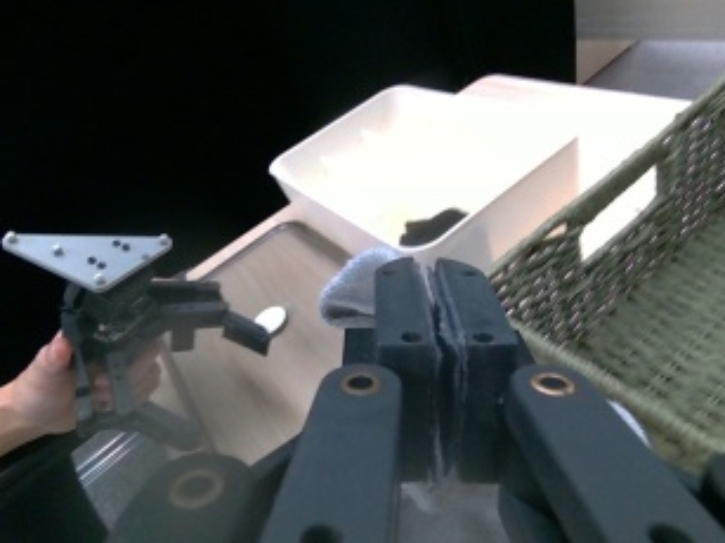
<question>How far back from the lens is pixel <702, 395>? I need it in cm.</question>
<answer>Its depth is about 29.1 centimeters.</answer>
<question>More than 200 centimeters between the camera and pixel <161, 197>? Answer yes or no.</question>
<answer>No.</answer>
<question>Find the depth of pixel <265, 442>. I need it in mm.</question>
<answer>Estimated at 392 millimeters.</answer>
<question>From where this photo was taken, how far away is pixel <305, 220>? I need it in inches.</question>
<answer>Maybe 23.8 inches.</answer>
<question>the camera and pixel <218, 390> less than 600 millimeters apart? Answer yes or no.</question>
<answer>Yes.</answer>
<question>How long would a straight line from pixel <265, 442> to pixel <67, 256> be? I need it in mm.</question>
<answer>Roughly 191 millimeters in a straight line.</answer>
